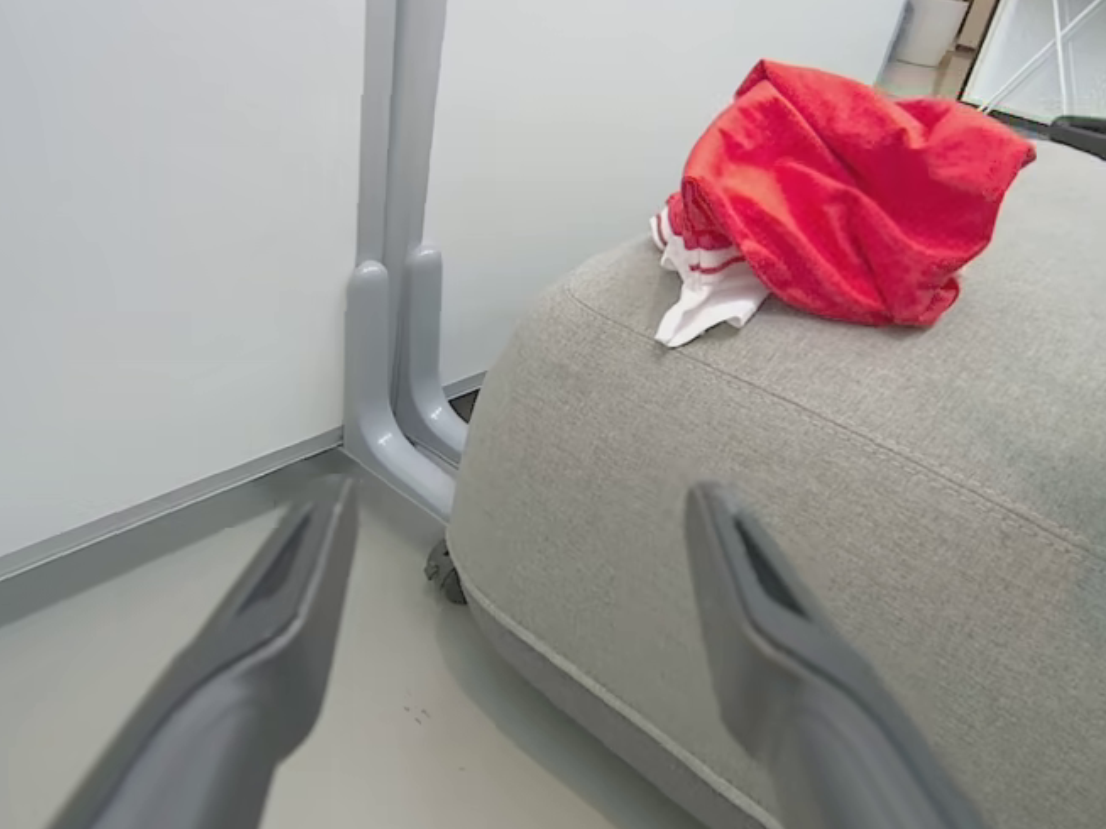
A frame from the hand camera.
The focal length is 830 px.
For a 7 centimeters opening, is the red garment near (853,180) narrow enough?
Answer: No.
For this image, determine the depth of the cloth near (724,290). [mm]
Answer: Roughly 432 millimeters.
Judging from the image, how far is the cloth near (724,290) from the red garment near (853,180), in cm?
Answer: About 8.8 centimeters.
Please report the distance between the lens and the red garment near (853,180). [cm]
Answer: Close to 42.7 centimeters.
